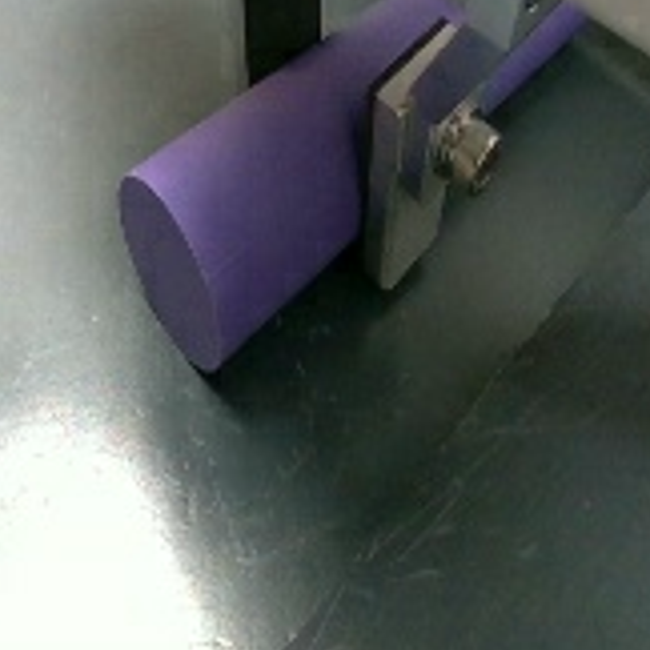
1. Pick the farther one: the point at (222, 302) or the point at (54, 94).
The point at (54, 94).
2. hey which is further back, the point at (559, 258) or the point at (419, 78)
The point at (559, 258).
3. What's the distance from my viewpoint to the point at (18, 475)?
Approx. 116 mm.
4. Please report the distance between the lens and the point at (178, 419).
Approx. 125 mm.
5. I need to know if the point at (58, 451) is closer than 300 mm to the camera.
Yes.
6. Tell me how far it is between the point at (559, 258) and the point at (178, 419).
Approx. 96 mm.
